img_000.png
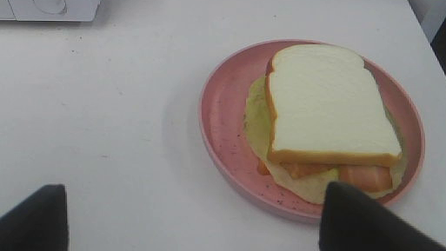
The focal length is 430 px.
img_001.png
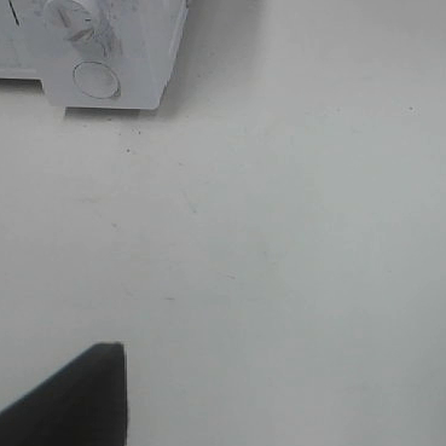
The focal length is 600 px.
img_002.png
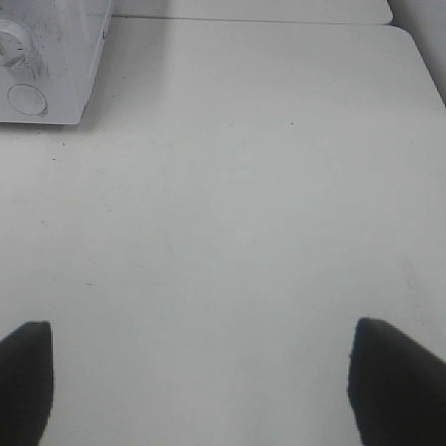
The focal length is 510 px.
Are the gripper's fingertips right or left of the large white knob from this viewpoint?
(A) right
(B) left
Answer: (A)
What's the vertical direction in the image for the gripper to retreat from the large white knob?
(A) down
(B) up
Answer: (A)
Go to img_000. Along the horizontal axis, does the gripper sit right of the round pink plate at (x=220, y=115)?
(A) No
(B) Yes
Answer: (A)
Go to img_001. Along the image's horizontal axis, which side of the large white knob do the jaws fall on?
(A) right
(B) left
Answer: (A)
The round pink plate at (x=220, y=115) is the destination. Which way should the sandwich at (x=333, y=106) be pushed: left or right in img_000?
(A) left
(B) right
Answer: (A)
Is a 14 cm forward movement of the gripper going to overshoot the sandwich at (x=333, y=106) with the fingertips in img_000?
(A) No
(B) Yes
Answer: (A)
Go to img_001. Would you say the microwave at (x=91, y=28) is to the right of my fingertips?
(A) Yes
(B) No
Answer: (B)
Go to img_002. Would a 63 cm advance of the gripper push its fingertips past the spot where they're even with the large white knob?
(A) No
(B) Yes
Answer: (B)
